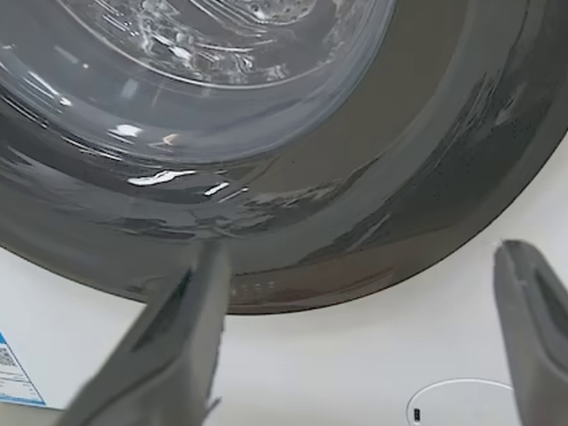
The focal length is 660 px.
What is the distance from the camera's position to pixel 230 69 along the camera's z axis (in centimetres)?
42.7

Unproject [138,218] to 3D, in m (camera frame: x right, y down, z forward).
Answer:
(-0.096, 0.003, 0.450)

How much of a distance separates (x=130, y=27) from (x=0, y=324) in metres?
0.32

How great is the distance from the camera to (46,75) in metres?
0.46

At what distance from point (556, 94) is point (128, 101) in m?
0.28

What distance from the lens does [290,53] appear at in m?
0.40

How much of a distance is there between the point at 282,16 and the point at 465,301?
22.5 centimetres

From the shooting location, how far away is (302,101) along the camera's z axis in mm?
397

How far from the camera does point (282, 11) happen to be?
397mm

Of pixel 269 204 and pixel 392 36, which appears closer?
pixel 392 36

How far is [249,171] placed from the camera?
1.352 ft

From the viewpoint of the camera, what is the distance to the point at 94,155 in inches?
17.82

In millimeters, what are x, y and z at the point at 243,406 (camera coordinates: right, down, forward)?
(-36, 172, 597)

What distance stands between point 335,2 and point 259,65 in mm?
69

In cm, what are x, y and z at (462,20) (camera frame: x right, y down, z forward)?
(8.4, -9.1, 30.2)

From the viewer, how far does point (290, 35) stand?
0.40m

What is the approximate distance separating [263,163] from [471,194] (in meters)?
0.13

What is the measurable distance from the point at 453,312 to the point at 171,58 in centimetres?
25.9

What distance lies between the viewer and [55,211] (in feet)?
1.54
